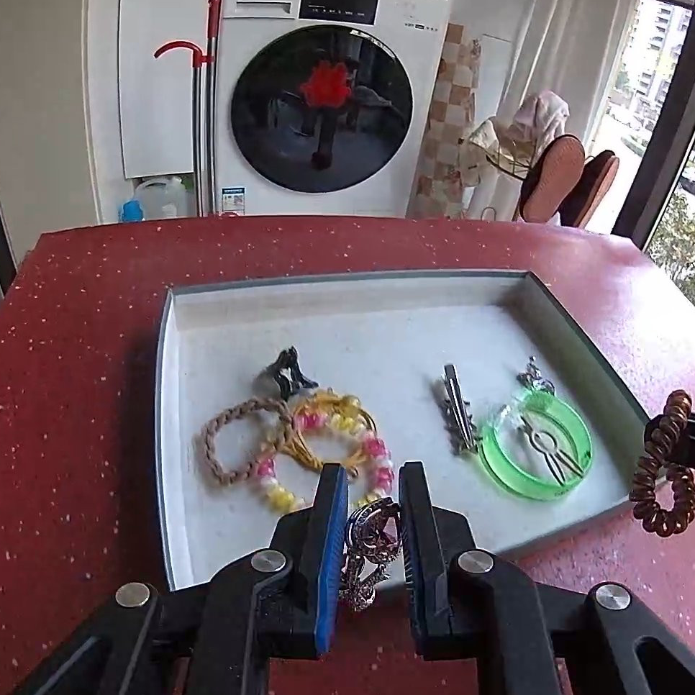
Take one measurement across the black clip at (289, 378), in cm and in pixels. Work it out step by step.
Actual size ≈ 2.6 cm
Edge pixels: (277, 356), (299, 394)
Size in the image = sqrt((299 - 277)^2 + (394 - 356)^2) = 44 px
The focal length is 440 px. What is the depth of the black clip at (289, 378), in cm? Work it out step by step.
Distance = focal length * actual size / size in the image = 440 * 2.6 / 44 = 26.0 cm
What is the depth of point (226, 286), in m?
0.289
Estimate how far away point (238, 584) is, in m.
0.069
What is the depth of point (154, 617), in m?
0.060
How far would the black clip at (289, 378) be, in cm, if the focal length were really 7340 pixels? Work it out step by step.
Distance = focal length * actual size / size in the image = 7340 * 2.6 / 44 = 433.7 cm
